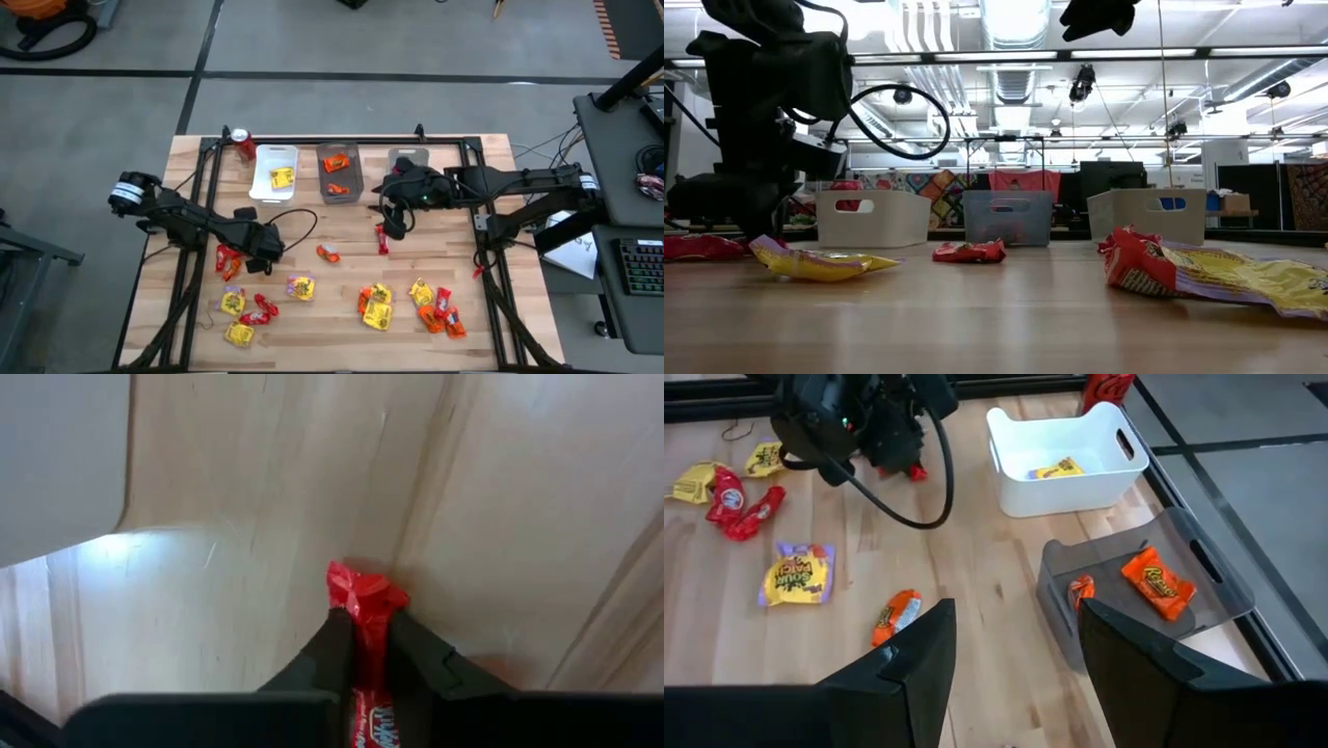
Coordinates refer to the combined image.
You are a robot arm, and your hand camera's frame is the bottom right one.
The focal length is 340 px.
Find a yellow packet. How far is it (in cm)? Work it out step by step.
Position in the image: (796, 573)
Endpoints: (766, 573), (833, 577)
Size in the image = √((833 - 766)² + (577 - 573)²) = 67 px
Physical size ≈ 7.2 cm
Distance = focal length · physical size / size in the image = 340 · 7.2 / 67 = 36.5 cm
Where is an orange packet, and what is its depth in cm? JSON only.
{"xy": [1158, 582], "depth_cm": 40.5}
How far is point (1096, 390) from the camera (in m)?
0.503
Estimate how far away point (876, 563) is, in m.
0.412
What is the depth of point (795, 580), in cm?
37.6
